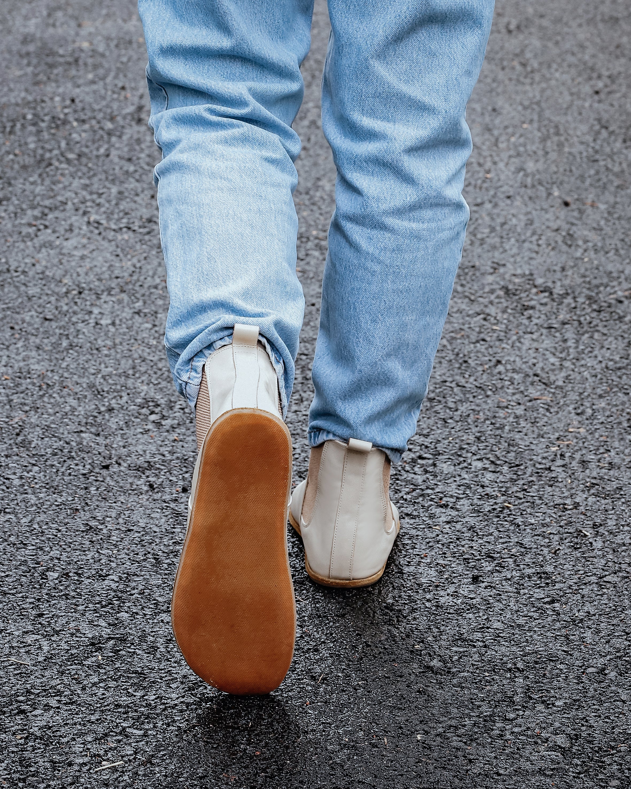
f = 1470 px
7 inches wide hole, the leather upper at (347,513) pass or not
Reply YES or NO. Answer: YES
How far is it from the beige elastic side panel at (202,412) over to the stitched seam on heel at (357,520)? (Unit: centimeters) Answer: Measured in 3D, the distance from the beige elastic side panel at (202,412) to the stitched seam on heel at (357,520) is 30.6 centimeters.
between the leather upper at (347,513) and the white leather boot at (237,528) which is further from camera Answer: Between the leather upper at (347,513) and the white leather boot at (237,528), the greater distance from the camera belongs to the leather upper.
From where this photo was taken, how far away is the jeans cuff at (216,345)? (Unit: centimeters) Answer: The depth of the jeans cuff at (216,345) is 120.3 centimeters.
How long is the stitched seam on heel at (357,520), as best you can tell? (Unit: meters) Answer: The length of the stitched seam on heel at (357,520) is about 0.123 meters.
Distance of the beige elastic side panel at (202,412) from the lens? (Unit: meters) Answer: The estimated depth of the beige elastic side panel at (202,412) from the camera is 1.218 meters.
